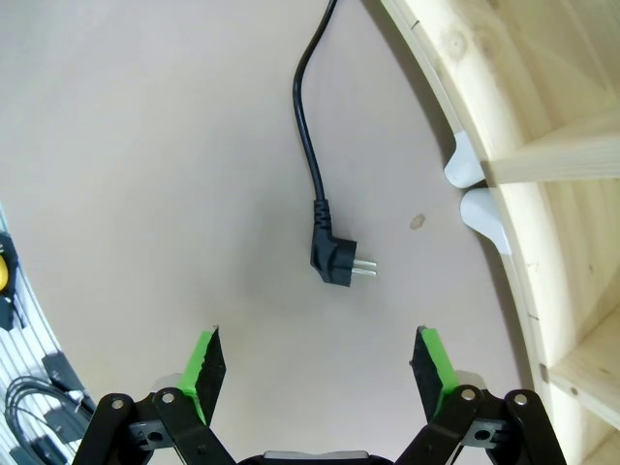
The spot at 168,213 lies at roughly 0.27 m from the camera.
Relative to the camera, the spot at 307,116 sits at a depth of 0.27 m.
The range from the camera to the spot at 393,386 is 0.30 m.
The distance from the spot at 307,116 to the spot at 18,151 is 0.28 m.
